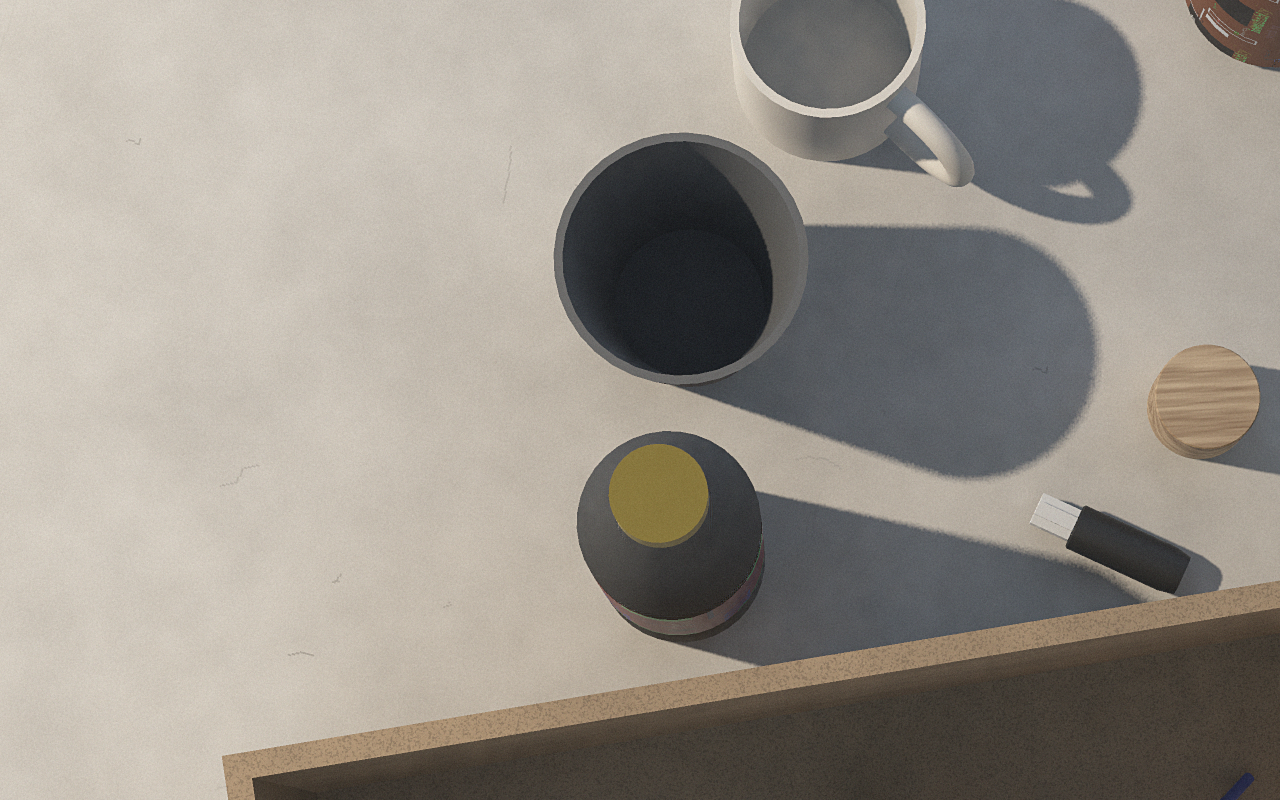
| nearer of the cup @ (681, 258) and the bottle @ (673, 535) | bottle |
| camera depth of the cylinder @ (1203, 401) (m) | 1.39 |
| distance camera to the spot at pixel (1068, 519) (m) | 1.40 |
